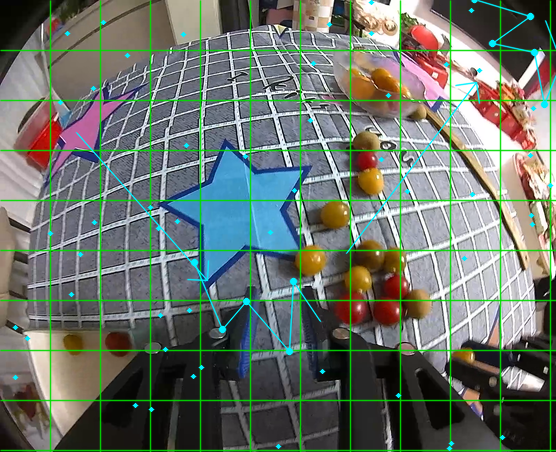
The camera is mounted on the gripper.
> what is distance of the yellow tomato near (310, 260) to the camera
14.5cm
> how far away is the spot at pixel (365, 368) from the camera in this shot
5.6cm
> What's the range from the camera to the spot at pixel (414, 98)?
19.2cm
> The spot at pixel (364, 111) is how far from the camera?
21.6cm
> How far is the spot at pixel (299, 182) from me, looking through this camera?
17.8cm
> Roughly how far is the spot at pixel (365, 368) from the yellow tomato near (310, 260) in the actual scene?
9.3cm
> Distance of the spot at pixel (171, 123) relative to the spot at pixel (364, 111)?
23.0cm
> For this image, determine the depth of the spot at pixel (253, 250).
15.9cm
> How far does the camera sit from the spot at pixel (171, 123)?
19.7cm
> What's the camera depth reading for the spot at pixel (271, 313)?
14.6cm
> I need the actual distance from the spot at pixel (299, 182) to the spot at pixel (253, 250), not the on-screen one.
7.0cm
